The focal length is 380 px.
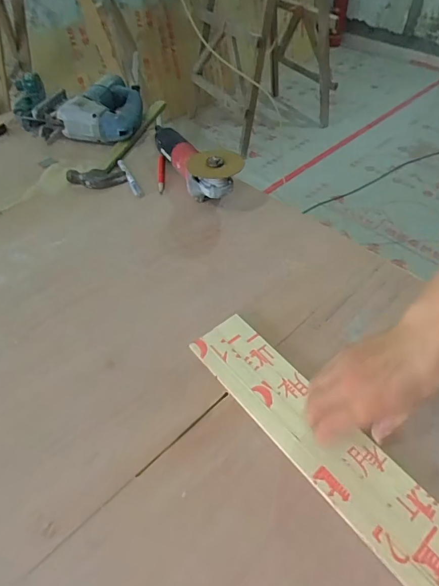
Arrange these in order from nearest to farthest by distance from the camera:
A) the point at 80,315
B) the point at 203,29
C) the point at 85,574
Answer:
the point at 85,574 < the point at 80,315 < the point at 203,29

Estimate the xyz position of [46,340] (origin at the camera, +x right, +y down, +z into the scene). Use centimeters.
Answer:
(-23.4, 6.4, 52.2)

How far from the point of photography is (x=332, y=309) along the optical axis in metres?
0.55

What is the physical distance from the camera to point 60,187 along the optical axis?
0.73m

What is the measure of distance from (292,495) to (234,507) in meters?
0.06

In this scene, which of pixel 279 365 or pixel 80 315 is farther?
pixel 80 315

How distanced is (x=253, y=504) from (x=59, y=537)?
19.3cm

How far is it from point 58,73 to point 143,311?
1723mm

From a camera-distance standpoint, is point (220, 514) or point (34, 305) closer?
point (220, 514)

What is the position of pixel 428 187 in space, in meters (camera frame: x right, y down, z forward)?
(1.081, -0.546, 1.973)

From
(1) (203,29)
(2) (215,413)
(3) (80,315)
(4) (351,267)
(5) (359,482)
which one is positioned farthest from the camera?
(1) (203,29)

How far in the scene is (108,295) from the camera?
1.871 ft

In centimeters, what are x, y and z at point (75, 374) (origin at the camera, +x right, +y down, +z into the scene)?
(-18.2, 10.3, 48.7)

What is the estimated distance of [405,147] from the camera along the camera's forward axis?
213.5cm

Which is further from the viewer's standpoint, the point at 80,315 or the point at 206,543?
the point at 80,315

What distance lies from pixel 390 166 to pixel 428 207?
354 millimetres

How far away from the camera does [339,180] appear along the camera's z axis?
197.1 cm

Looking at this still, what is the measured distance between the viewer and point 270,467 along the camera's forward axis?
0.42m

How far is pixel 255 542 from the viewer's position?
1.245ft

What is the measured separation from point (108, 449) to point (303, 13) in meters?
2.12

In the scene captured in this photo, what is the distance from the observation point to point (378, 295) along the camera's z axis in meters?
0.57

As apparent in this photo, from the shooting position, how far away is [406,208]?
1807 millimetres

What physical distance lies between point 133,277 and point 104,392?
187 millimetres
